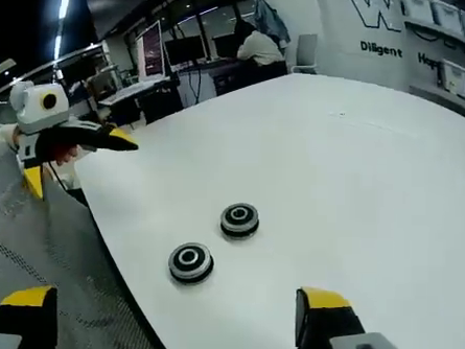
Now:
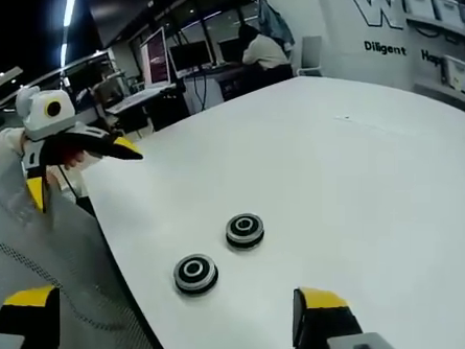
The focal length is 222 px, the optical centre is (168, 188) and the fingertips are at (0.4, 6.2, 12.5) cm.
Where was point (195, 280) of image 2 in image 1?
[191, 268]
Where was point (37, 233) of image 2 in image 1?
[28, 229]
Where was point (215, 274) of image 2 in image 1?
[211, 262]
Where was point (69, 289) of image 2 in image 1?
[62, 280]
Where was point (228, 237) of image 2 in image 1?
[222, 226]
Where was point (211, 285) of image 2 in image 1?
[207, 274]
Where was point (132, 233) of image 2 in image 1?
[125, 223]
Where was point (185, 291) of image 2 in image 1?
[180, 279]
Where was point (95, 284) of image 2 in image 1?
[88, 276]
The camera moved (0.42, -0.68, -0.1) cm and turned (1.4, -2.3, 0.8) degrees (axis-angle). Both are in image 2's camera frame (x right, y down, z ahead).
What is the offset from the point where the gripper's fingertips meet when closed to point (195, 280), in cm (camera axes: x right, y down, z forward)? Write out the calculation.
Match in image 1: (191, 268)
Lens distortion: small
Without the rotation = (191, 268) rotated by (-1.4, 2.3, -0.8) degrees = (201, 274)
Disparity in x = 201 - 195 = 6 px, too small to triangulate
Depth by eye: about 19.6 cm
Right of the camera: about 2.6 cm
Down from the camera: about 8.6 cm
Offset = (right, down, depth) - fingertips = (2.6, 8.6, 19.6) - (0.4, 6.2, 12.5) = (2.2, 2.4, 7.1) cm
Between the fingers? no
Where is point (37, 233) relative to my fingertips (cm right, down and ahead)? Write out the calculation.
Match in image 1: (28, 229)
Lens distortion: too large to triangulate
Depth by eye: about 23.0 cm
Right of the camera: about -15.8 cm
Down from the camera: about 5.4 cm
Offset = (right, down, depth) - fingertips = (-15.8, 5.4, 23.0) - (0.4, 6.2, 12.5) = (-16.2, -0.8, 10.5) cm
Between the fingers? no
